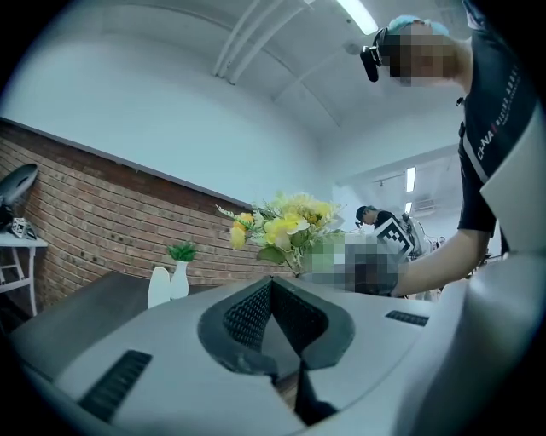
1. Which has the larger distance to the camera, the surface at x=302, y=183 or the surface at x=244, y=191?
the surface at x=302, y=183
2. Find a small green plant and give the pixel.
x=181, y=252
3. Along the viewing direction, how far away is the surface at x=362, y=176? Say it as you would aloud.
one hundred fifty-five centimetres
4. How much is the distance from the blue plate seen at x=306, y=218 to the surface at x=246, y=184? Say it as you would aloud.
not in the image
